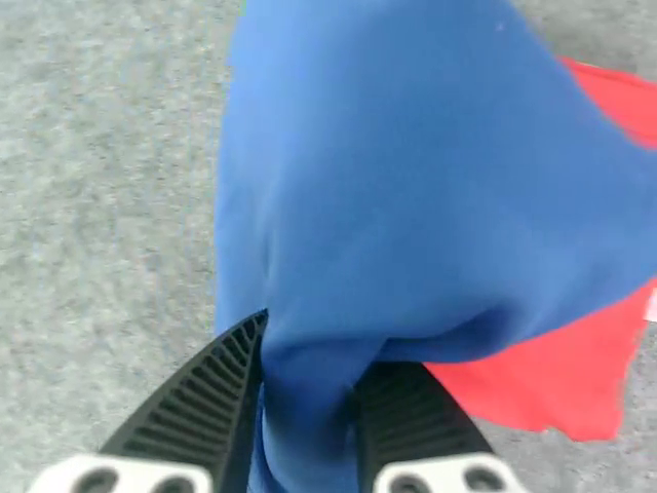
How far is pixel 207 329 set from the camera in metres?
0.280

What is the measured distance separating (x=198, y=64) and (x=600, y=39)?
9.67 inches

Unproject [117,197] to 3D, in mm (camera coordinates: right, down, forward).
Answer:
(-133, -30, 279)

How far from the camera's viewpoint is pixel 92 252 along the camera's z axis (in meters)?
0.279

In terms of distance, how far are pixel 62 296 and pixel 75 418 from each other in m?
0.074

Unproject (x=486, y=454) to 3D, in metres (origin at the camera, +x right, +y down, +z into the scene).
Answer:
(0.025, 0.035, 0.080)

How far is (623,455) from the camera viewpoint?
279mm

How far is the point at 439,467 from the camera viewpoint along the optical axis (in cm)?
7.5

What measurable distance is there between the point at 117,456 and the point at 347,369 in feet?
0.156

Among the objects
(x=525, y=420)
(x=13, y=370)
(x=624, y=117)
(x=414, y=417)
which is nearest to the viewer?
(x=414, y=417)

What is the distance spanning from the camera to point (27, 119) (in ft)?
0.912

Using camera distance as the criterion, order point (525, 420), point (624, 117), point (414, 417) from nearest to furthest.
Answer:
point (414, 417) → point (624, 117) → point (525, 420)

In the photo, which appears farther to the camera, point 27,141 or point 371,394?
point 27,141

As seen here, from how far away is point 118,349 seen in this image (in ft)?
0.915

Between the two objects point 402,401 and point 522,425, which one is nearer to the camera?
point 402,401

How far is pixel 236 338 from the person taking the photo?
11.5 cm

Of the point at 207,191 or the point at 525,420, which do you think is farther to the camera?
the point at 207,191

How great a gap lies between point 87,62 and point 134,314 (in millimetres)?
154

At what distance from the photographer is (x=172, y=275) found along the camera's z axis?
0.279 m

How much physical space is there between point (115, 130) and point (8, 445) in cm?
20.0

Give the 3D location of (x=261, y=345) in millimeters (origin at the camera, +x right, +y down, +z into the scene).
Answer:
(-19, 25, 116)

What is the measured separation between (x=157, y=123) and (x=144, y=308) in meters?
0.111

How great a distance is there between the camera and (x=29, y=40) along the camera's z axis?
0.914ft
